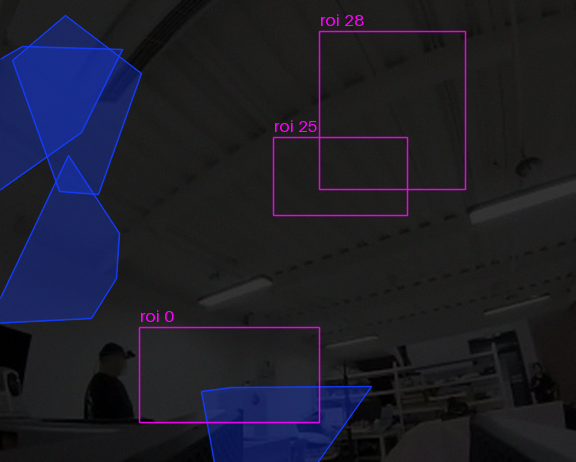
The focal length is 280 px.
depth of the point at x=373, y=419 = 4.22 metres
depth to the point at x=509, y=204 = 1.72 metres
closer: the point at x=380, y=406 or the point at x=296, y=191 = the point at x=296, y=191
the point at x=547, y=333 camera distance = 3.54 metres
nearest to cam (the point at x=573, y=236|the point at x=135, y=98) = the point at x=135, y=98
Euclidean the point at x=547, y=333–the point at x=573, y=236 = 2.23 metres
